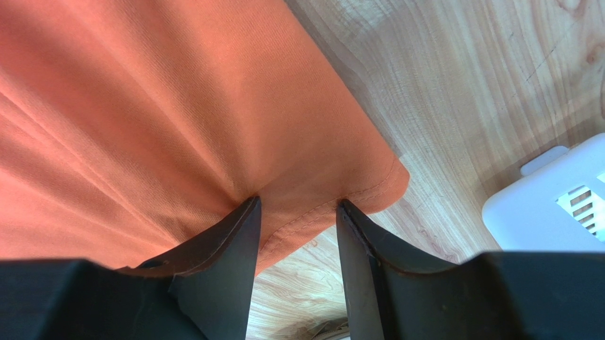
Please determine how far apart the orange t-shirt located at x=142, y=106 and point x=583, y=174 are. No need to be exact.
I get 20cm.

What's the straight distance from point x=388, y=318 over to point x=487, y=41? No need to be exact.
Roughly 12cm.

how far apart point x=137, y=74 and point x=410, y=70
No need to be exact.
Just about 11cm.

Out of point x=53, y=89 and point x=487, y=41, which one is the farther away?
Probably point x=487, y=41.

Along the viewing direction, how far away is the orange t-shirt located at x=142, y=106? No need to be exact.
I'd estimate 12cm.

